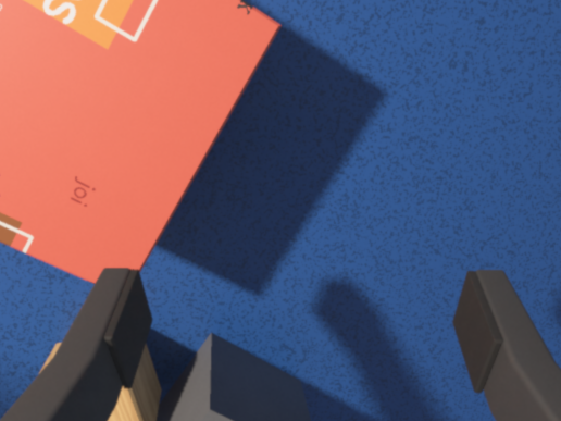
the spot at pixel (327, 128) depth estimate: 20.9 centimeters
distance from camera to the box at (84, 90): 14.1 centimeters
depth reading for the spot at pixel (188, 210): 21.2 centimeters
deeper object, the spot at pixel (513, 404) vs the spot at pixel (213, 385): The spot at pixel (213, 385)
